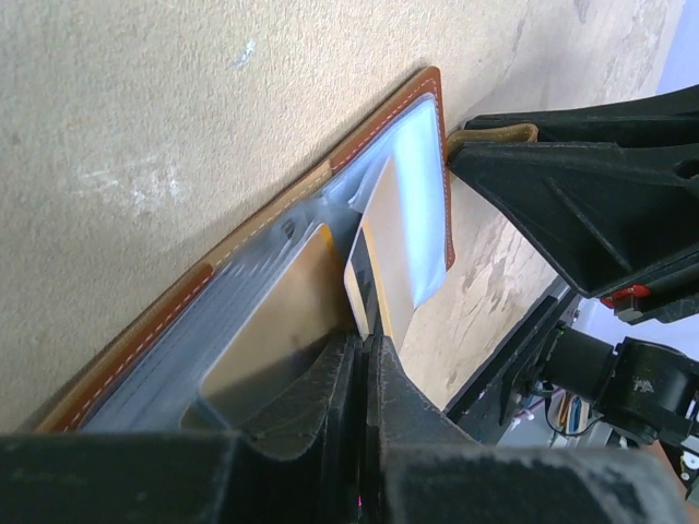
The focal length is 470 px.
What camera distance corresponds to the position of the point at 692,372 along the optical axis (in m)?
0.392

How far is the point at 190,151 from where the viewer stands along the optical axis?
106mm

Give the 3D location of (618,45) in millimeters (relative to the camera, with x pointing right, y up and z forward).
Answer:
(205, 165, 339)

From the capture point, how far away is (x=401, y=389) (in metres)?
0.096

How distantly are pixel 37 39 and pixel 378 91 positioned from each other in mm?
92

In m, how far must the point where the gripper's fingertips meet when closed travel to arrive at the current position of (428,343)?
0.115

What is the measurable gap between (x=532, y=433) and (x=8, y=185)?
55.9 centimetres

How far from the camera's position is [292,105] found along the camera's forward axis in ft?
0.403

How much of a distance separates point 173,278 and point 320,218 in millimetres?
40

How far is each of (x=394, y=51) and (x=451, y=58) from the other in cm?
3.6

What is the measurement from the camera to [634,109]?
0.166 metres

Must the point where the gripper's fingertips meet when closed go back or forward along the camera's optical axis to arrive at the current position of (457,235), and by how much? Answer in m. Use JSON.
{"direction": "forward", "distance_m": 0.084}

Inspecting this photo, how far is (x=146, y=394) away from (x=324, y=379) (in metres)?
0.039

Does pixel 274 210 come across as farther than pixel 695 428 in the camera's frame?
No

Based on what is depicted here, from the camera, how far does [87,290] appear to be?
0.100 meters

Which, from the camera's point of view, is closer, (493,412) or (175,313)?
(175,313)

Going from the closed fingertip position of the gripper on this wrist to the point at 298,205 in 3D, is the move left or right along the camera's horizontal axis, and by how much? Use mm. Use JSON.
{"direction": "left", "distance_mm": 19}

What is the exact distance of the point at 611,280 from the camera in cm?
17.8

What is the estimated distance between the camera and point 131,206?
0.330 ft

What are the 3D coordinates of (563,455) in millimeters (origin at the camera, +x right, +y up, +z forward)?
(15, -14, 32)

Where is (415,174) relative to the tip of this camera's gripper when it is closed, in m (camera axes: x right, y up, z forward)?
(0.018, 0.056, 0.013)

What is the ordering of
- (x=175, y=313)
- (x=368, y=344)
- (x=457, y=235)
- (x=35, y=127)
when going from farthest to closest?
(x=457, y=235)
(x=368, y=344)
(x=175, y=313)
(x=35, y=127)

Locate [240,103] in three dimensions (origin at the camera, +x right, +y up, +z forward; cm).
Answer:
(-2.5, 3.7, 11.1)

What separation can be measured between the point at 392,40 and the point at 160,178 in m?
0.083

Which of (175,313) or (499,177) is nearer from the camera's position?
(175,313)

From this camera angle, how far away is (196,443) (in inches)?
1.32

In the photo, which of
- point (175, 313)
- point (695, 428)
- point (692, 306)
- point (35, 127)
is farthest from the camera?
point (695, 428)
